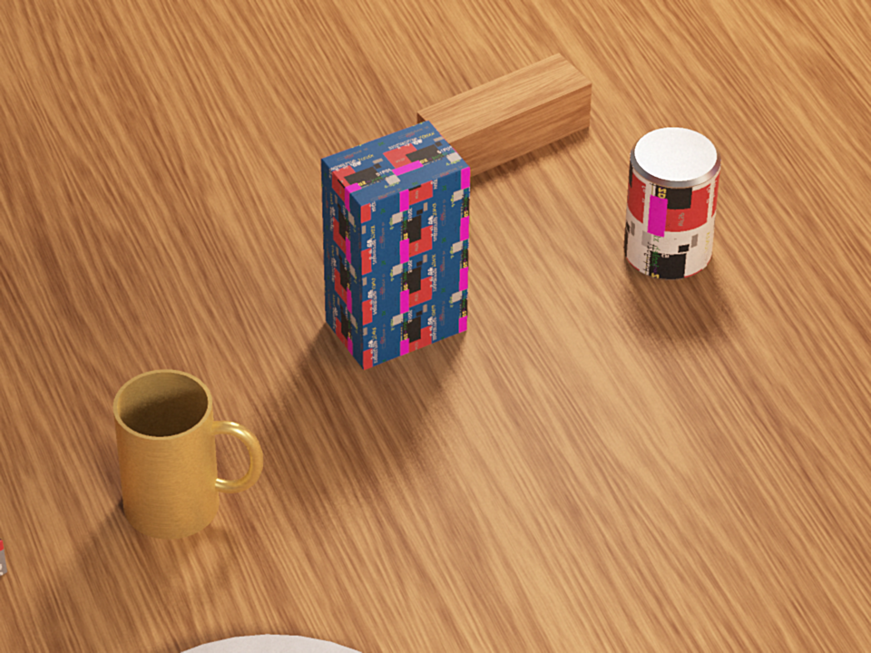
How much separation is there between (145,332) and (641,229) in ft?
1.360

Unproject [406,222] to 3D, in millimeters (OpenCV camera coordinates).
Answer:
(-22, -80, 2181)

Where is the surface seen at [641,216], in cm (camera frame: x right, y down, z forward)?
(16.9, -9.0, 230.4)

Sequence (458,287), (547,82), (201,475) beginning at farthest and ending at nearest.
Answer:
(547,82), (458,287), (201,475)

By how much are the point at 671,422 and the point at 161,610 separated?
1.429 ft

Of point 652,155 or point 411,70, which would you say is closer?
point 652,155

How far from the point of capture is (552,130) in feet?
8.074

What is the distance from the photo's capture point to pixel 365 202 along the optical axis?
2147mm

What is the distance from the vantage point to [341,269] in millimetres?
2229

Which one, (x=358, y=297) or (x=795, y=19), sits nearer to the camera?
(x=358, y=297)

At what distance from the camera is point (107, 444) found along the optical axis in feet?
7.233

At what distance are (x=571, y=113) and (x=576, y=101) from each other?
13 mm

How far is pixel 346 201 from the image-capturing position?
2168mm

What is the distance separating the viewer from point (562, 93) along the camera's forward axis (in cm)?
244.2

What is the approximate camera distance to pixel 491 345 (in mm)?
2287

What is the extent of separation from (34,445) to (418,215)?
0.351 m

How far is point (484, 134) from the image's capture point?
2.414 metres
